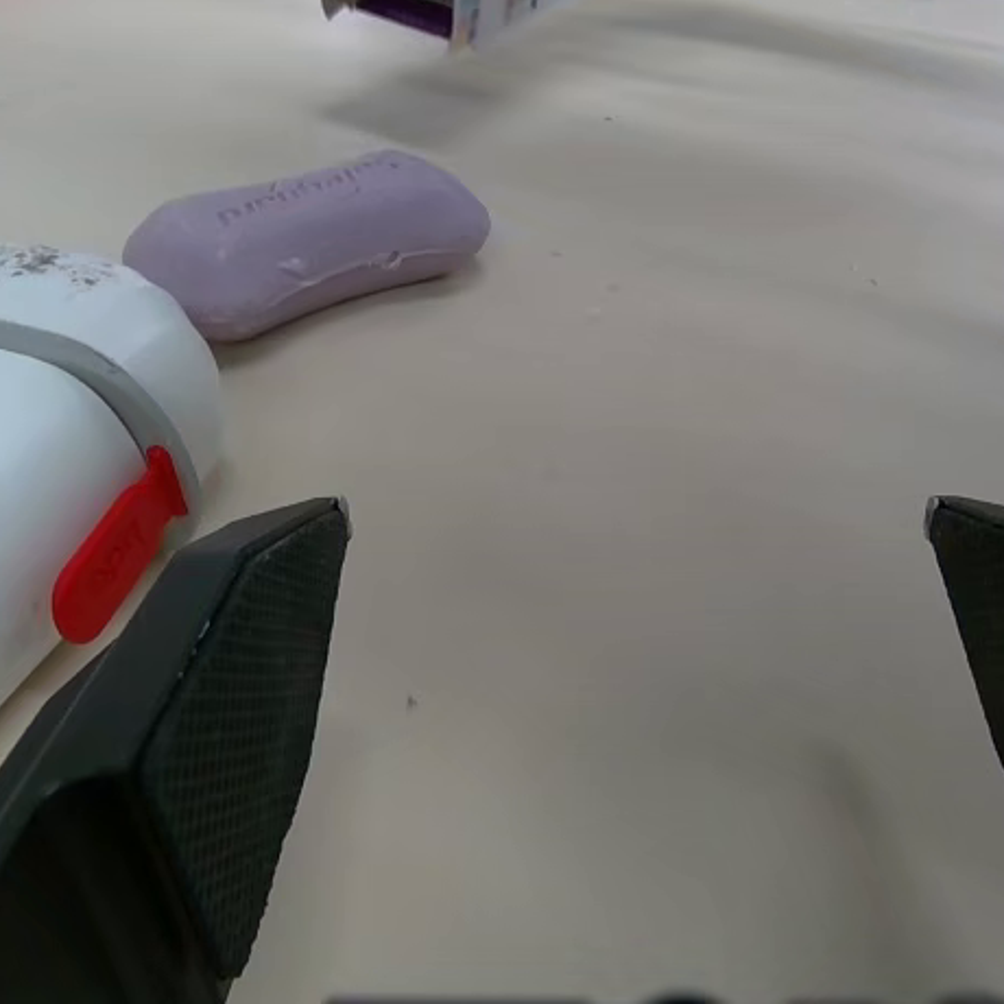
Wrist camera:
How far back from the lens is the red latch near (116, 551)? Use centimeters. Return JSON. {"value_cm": 12.7}
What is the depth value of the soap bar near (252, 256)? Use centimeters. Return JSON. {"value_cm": 18.7}
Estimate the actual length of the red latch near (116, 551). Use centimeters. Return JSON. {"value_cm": 3.1}
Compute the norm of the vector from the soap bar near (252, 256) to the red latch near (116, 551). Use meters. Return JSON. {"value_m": 0.085}
